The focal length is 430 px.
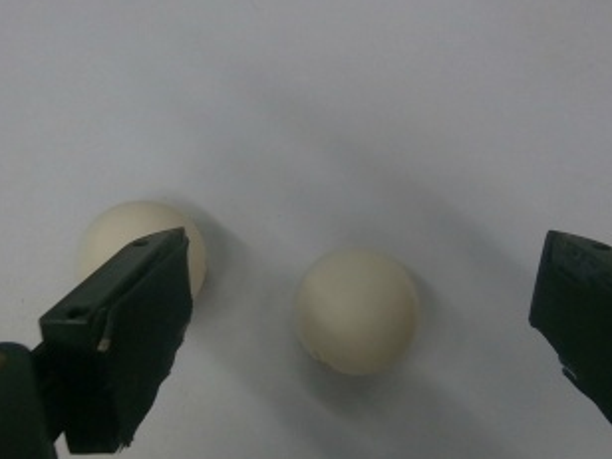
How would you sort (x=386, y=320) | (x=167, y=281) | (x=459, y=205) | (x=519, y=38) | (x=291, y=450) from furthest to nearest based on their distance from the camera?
(x=519, y=38) > (x=459, y=205) > (x=291, y=450) > (x=386, y=320) > (x=167, y=281)

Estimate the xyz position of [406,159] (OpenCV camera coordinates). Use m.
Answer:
(0.042, -0.029, 0.179)

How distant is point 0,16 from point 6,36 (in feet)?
0.040

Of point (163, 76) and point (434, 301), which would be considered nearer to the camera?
point (434, 301)

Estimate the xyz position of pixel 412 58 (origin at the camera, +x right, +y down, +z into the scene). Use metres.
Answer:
(0.049, -0.078, 0.196)

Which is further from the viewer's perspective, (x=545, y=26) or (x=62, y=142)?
(x=545, y=26)

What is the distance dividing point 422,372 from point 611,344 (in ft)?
0.282

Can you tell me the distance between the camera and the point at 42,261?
0.533 ft

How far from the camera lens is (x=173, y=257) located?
0.074 meters

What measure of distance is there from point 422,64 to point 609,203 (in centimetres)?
9.9

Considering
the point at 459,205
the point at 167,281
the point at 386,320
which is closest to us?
the point at 167,281

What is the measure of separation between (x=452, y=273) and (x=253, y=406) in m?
0.087

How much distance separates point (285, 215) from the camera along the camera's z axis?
6.70 inches

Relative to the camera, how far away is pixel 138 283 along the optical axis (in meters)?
0.063

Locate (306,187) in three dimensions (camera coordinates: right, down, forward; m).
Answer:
(0.001, -0.017, 0.174)

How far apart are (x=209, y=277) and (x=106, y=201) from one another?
0.170ft

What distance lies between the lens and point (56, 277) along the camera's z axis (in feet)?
0.527

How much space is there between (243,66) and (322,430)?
0.152 m

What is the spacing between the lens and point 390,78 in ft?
0.630

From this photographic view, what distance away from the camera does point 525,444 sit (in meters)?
0.145

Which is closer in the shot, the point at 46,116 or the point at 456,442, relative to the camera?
the point at 456,442

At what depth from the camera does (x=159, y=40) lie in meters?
0.196

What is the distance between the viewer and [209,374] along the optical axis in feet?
0.495
